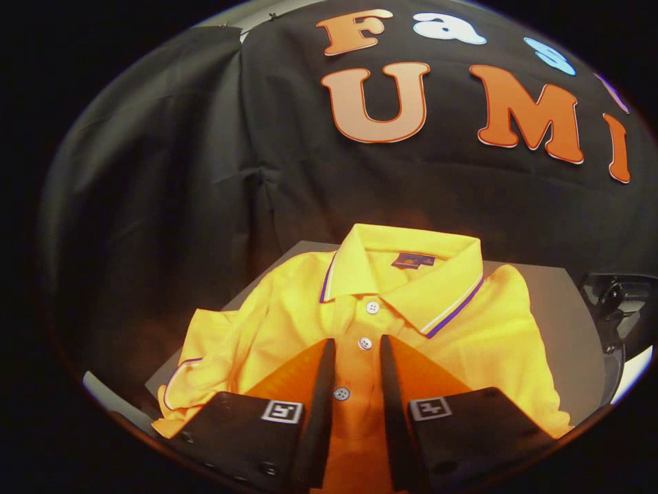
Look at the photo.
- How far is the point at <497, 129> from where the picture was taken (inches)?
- Close to 16.3 in.
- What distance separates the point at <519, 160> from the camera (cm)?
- Roughly 42.6 cm from the viewpoint.
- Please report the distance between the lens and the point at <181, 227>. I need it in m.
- It's about 0.592 m away.
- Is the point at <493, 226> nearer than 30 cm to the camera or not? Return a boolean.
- false
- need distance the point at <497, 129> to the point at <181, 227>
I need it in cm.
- Roughly 99.3 cm.
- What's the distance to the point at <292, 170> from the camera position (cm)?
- Roughly 80.4 cm from the viewpoint.
